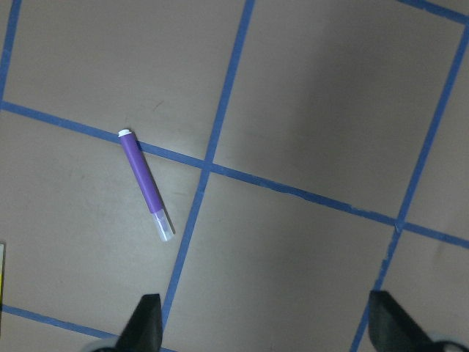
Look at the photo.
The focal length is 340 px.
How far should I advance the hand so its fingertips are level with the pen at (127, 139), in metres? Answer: 0.227 metres
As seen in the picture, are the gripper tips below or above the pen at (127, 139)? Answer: Below
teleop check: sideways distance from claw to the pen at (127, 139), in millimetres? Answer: Left: 135 millimetres
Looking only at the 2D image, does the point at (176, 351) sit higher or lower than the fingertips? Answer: Lower
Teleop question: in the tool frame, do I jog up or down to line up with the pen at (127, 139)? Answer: Up
